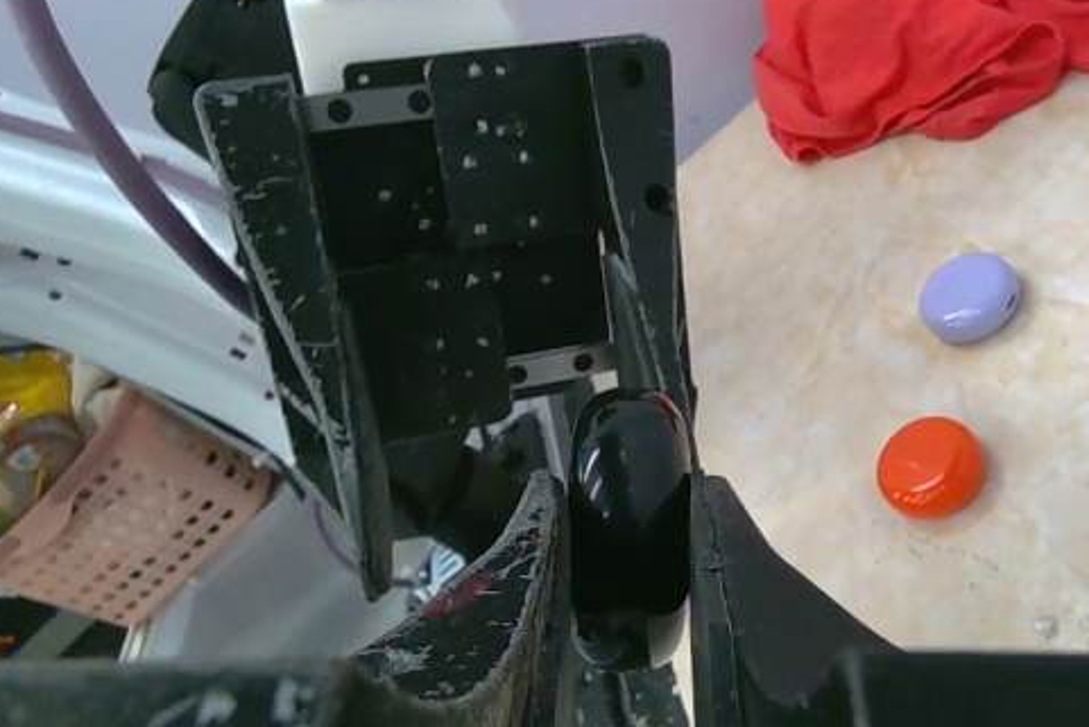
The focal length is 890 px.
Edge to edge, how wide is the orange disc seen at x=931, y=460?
4.7 cm
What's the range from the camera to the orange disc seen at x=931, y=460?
39.3 cm
